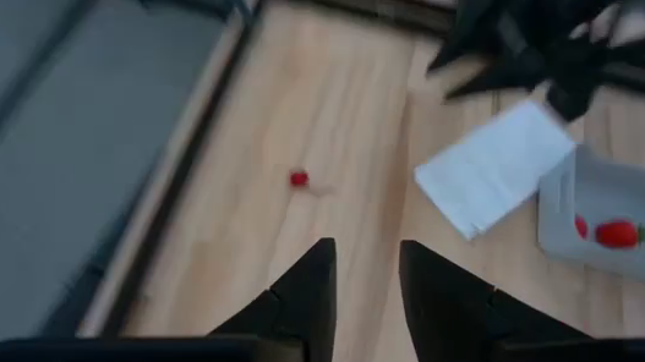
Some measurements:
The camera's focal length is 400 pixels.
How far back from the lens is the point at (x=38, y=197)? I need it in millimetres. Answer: 1362 millimetres
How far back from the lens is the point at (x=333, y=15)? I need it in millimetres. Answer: 661 millimetres
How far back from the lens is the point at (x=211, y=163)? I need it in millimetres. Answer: 526 millimetres
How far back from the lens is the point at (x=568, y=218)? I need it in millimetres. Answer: 446 millimetres
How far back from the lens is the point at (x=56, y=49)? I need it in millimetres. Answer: 1650 millimetres
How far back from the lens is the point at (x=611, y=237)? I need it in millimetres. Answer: 495 millimetres
